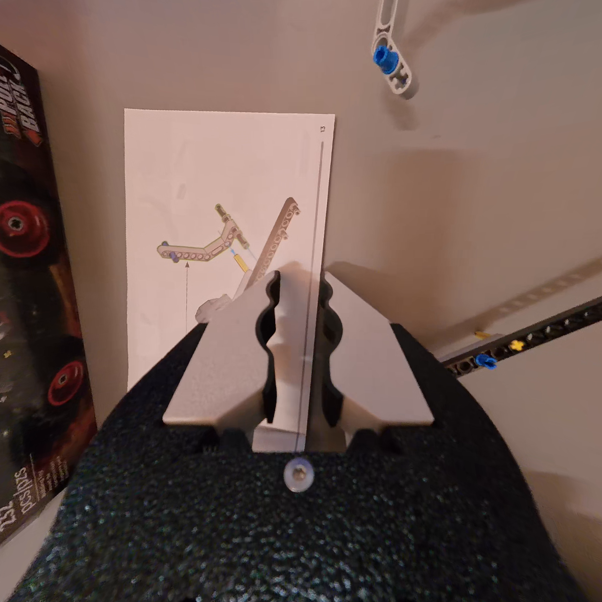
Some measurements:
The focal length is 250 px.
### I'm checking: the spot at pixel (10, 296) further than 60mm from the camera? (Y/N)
Y

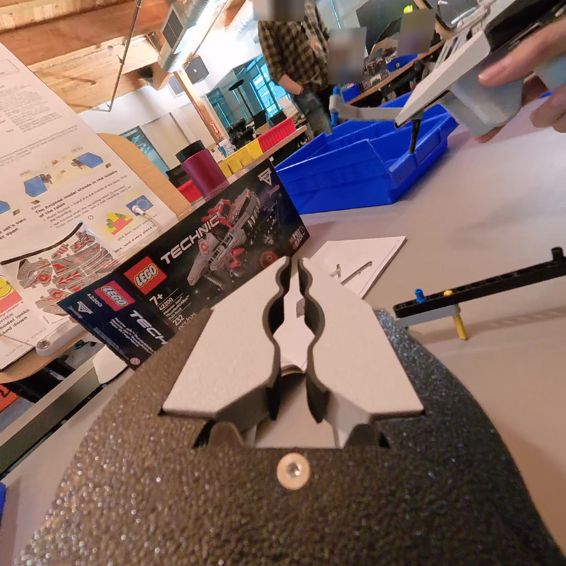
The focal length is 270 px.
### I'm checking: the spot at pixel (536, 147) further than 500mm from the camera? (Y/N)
N

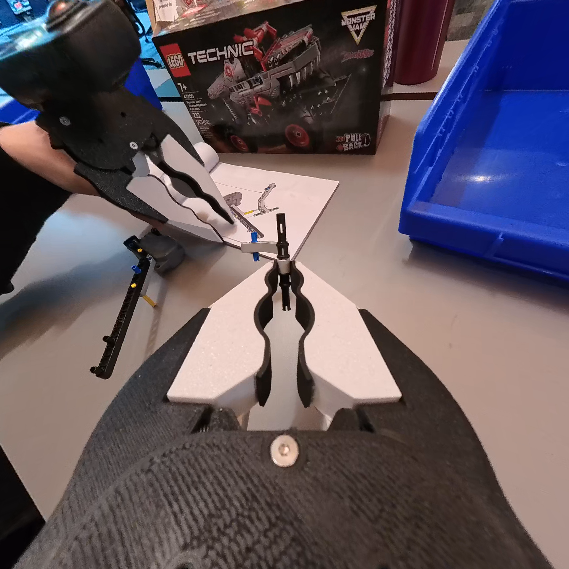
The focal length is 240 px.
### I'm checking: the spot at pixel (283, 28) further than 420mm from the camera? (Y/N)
N

